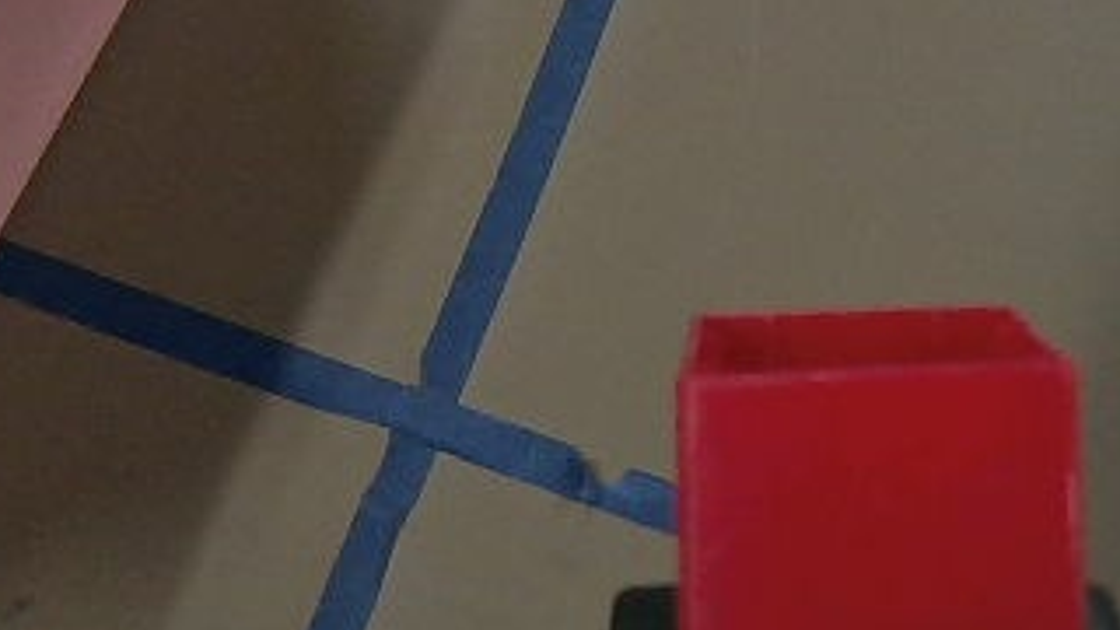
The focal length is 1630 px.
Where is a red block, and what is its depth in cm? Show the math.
Location: (880, 460)
Edge pixels: (681, 590), (1080, 577)
Size in the image = √((1080 − 681)² + (590 − 577)²) = 399 px
Actual size ≈ 3.2 cm
Distance from the camera = focal length × actual size / size in the image = 1630 × 3.2 / 399 = 13.1 cm
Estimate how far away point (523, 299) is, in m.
0.33
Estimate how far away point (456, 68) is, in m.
0.34
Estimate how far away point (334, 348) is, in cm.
32.3
